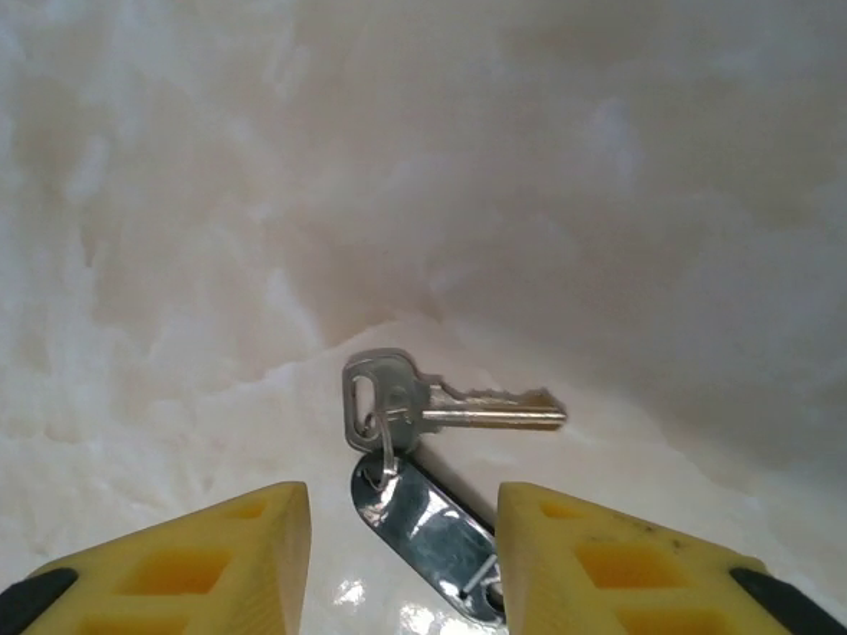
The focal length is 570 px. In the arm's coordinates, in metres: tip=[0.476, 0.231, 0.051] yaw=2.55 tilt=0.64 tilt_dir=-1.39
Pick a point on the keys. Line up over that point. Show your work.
Keys: pixel (386, 398)
Going straight down, the gripper lands at: (479, 451)
Error right in the image ≈ -0.023 m
Error up in the image ≈ 0.010 m
Image right, in the arm's axes = (cos(yaw), sin(yaw)) = (cos(2.55), sin(2.55)) = (-0.830, 0.558)
Image up, in the arm's axes = (-sin(yaw), cos(yaw)) = (-0.558, -0.830)
Move = error right × image right + error up × image up = -0.023 × (-0.830, 0.558) + 0.010 × (-0.558, -0.830) = (0.014, -0.021) m
New position = tip + move = (0.476, 0.231) + (0.014, -0.021) = (0.490, 0.210) m
Distance to move = √(0.014² + (-0.021)²) = 0.025 m
Already lined up (within 0.02 m)? 0.025 ≥ 0.02, so no
